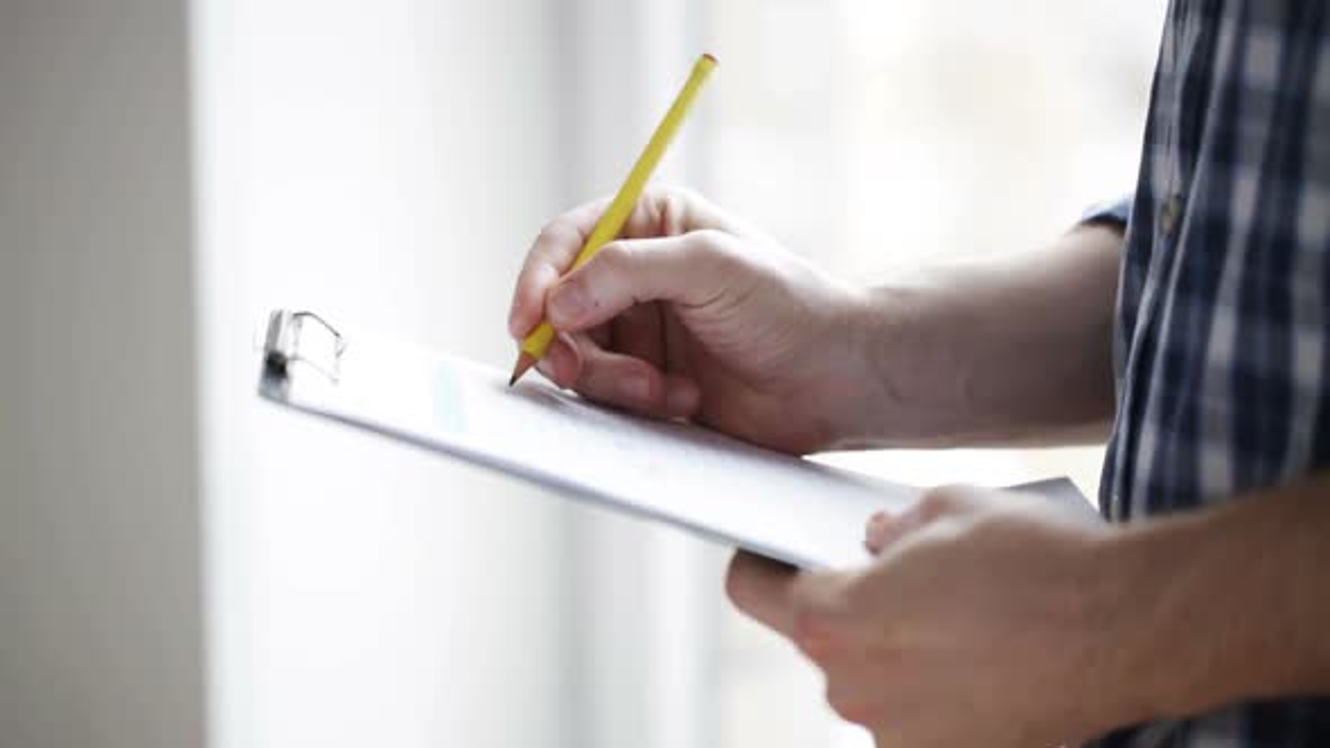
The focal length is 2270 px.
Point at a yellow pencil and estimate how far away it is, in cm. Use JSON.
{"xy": [623, 203], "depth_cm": 92.5}
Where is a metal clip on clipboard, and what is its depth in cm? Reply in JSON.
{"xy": [300, 343], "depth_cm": 78.9}
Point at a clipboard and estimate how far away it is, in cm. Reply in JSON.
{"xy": [578, 444], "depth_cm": 79.5}
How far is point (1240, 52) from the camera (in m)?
0.724
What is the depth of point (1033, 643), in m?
0.701
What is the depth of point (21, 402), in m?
0.983
